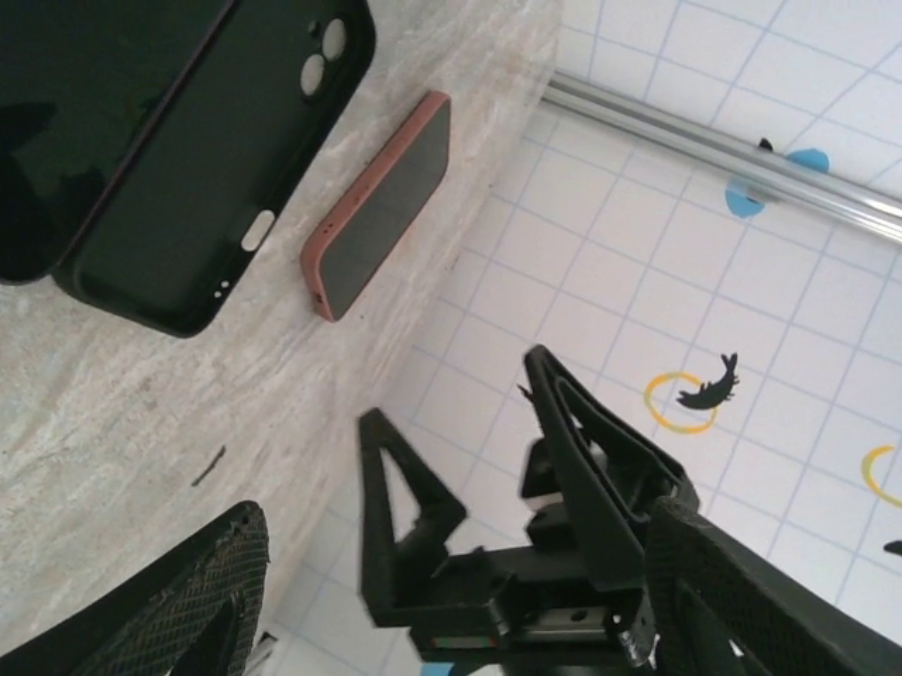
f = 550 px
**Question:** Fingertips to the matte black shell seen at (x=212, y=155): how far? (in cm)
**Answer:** 15.8

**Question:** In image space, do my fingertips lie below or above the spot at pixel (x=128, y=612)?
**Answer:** above

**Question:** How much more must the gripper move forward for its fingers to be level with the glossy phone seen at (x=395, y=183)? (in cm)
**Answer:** 25.8

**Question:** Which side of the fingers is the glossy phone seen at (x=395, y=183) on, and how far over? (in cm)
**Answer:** left by 3.4

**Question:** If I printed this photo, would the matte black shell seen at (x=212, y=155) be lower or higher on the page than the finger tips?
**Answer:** higher

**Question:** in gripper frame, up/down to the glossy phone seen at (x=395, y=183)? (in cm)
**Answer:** up by 0.6

